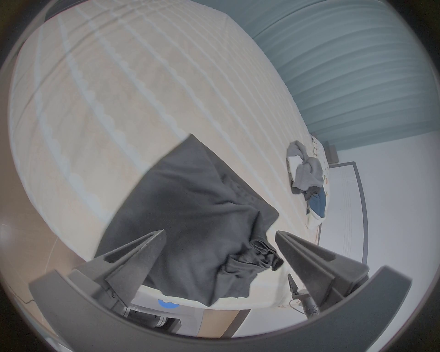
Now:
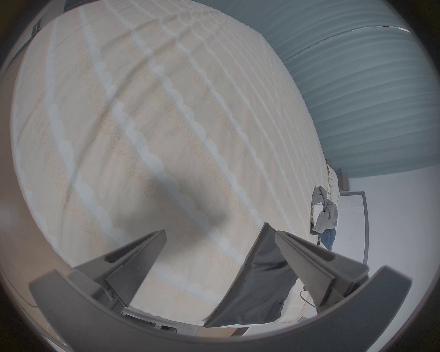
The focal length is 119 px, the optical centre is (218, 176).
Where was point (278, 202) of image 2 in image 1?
[216, 124]
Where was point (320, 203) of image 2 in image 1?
[297, 156]
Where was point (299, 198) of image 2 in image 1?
[260, 138]
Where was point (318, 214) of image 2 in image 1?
[296, 167]
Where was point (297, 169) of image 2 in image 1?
[253, 108]
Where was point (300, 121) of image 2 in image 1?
[263, 77]
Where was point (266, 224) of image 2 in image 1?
[189, 136]
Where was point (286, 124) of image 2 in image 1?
[235, 68]
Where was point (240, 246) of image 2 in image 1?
[143, 150]
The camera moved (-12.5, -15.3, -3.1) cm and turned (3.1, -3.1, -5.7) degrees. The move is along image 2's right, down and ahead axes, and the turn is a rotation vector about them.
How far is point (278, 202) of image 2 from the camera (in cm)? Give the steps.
Same point in image 1: (216, 124)
Lens distortion: too large to triangulate
Depth by eye ≈ 26.2 cm
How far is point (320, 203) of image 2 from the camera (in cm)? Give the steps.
Same point in image 1: (297, 156)
Lens distortion: too large to triangulate
Depth by eye ≈ 45.0 cm
